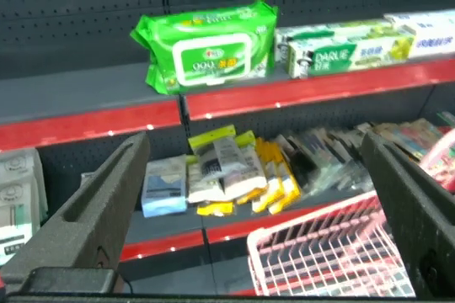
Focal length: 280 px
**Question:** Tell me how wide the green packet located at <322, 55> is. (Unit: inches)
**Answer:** Maybe 2.4 inches.

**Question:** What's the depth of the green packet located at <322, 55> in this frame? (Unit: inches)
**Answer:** Maybe 18.5 inches.

